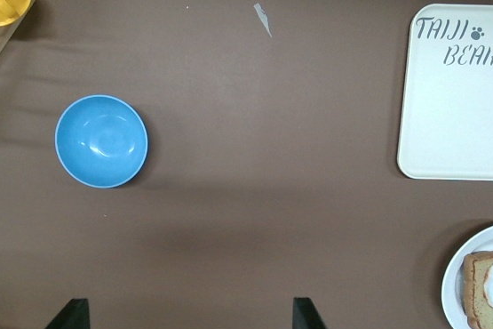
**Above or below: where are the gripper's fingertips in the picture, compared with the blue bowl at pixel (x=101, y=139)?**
The gripper's fingertips appear below the blue bowl at pixel (x=101, y=139) in the picture.

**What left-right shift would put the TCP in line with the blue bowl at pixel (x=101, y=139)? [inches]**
Best guess: 6.5 in left.

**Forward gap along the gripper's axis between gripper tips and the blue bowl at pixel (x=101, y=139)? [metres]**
Still 0.379 m.

